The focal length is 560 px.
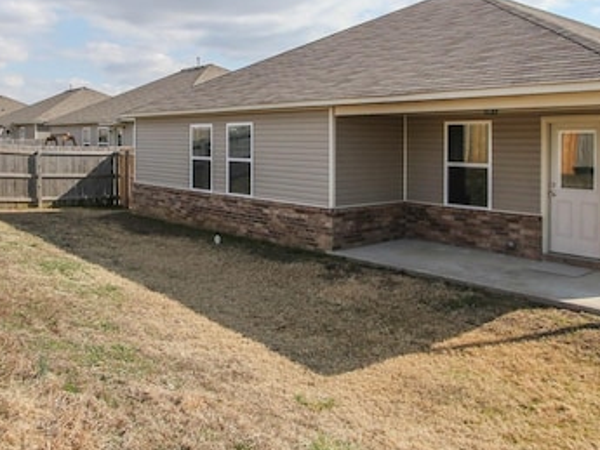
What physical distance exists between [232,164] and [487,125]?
541 cm

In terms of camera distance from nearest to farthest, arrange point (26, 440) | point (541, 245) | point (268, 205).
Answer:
point (26, 440) → point (541, 245) → point (268, 205)

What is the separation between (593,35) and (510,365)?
7.59m

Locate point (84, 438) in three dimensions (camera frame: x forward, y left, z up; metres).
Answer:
(3.62, 1.37, -1.34)

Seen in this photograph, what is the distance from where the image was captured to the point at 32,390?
4151 mm

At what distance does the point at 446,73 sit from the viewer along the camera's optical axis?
28.6 feet

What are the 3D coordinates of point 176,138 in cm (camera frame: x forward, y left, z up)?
(1414, 323, 228)

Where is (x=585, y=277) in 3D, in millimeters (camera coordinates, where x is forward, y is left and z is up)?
(8754, -4139, -705)

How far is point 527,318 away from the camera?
7.13m

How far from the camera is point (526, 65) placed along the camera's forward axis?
7900 millimetres

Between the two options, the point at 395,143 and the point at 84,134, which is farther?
the point at 84,134

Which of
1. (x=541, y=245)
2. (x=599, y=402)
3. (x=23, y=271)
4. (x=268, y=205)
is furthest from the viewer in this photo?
(x=268, y=205)

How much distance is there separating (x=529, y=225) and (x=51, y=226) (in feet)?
32.7

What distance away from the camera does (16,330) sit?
5.39m

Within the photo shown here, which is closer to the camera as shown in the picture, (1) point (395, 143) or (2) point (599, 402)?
(2) point (599, 402)

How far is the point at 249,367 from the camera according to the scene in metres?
5.35

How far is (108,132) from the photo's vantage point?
29432 mm

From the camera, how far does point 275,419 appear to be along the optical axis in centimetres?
434

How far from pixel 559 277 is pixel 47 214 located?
12.1 m

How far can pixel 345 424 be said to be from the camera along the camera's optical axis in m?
4.43

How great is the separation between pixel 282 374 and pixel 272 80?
327 inches

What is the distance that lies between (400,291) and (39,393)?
5.26 meters

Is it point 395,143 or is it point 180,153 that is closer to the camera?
point 395,143
